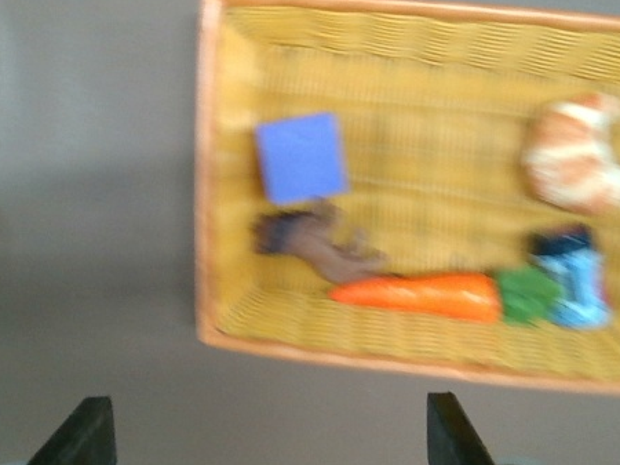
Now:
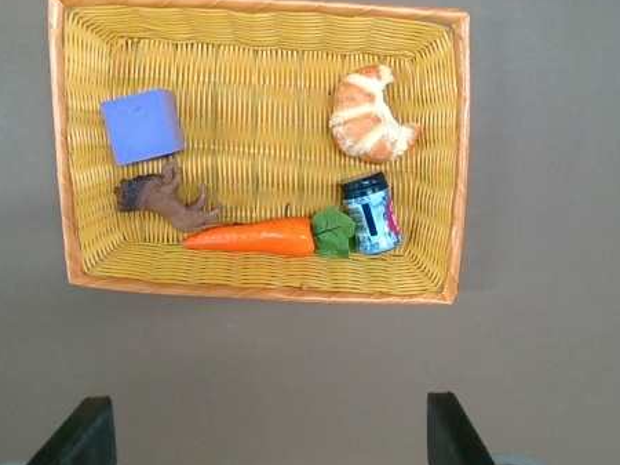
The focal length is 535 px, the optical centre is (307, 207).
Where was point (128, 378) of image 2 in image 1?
[248, 444]
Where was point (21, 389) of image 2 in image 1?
[123, 446]
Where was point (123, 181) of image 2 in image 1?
[265, 218]
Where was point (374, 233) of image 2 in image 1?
[573, 300]
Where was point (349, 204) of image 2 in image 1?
[542, 261]
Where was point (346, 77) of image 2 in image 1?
[552, 106]
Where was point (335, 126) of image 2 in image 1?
[535, 166]
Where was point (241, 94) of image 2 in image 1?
[414, 119]
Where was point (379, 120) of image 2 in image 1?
[597, 163]
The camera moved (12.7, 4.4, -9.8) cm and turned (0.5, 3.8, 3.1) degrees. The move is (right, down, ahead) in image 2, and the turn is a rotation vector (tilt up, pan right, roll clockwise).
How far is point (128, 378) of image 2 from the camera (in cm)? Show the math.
In image 1: (248, 444)
Lens distortion: small
Without the rotation = (248, 444) rotated by (-0.5, -3.8, -3.1) degrees = (225, 456)
Parallax in x = 225 - 128 = 97 px
Pixels from centre = 225 - 307 = -82 px
Depth = (focal length * move right - pixels from centre * move ahead) / parallax = (535 * 12.7 - (-82) * (-9.8)) / 97 = (6794.5 - 803.6) / 97 = 5990.9 / 97 = 61.8 cm
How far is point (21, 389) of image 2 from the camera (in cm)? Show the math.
In image 1: (123, 446)
Lens distortion: small
Without the rotation = (123, 446) rotated by (-0.5, -3.8, -3.1) degrees = (95, 469)
Parallax in y = 469 - 389 = 80 px
Pixels from centre = 469 - 207 = 262 px
Depth = (focal length * move down - pixels from centre * move ahead) / parallax = (535 * 4.4 - 262 * (-9.8)) / 80 = (2354 - (-2567.6)) / 80 = 4921.6 / 80 = 61.5 cm
